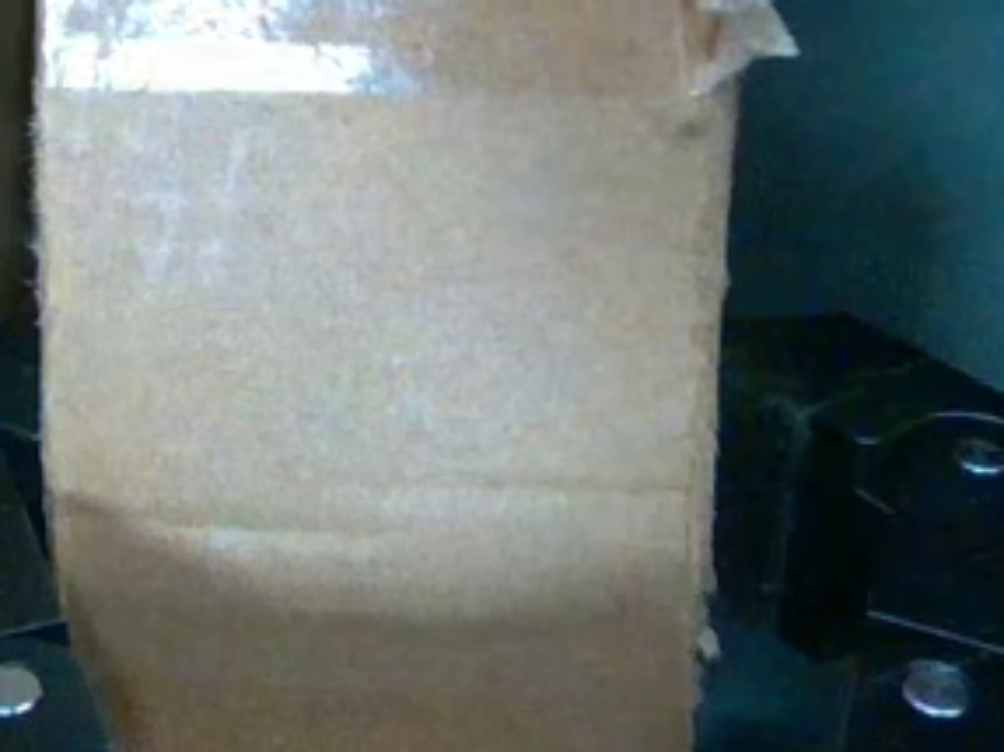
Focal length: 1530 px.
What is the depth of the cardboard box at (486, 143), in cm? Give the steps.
Physical size ≈ 5.2 cm
Endpoints: (40, 143), (729, 143)
Size in the image = 729 − 40 = 689 px
Depth = focal length × physical size / size in the image = 1530 × 5.2 / 689 = 11.5 cm
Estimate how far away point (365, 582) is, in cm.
11.8
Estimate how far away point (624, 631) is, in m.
0.117
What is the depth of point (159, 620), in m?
0.119
